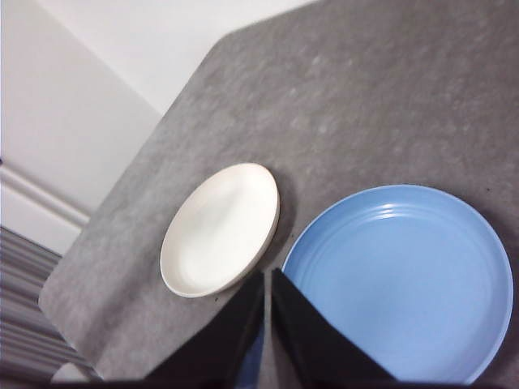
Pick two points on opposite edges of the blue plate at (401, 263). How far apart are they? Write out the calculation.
Physical size ≈ 18.7 cm
Opposite edges: (329, 207), (499, 345)
Size in the image = √((499 - 329)² + (345 - 207)²) = 219 px
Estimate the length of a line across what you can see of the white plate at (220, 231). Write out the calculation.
Physical size ≈ 19.7 cm
Opposite edges: (175, 292), (266, 170)
Size in the image = √((266 - 175)² + (292 - 170)²) = 152 px
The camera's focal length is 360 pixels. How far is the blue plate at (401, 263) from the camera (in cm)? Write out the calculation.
Depth = focal length × physical size / size in the image = 360 × 18.7 / 219 = 30.7 cm
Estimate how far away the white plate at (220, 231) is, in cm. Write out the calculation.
Depth = focal length × physical size / size in the image = 360 × 19.7 / 152 = 46.7 cm
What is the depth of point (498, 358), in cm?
25.8
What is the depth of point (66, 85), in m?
1.315
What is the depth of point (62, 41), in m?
1.283
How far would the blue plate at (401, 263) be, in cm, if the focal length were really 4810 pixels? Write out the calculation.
Depth = focal length × physical size / size in the image = 4810 × 18.7 / 219 = 410.7 cm
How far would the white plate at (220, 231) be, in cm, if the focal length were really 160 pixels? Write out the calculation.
Depth = focal length × physical size / size in the image = 160 × 19.7 / 152 = 20.7 cm
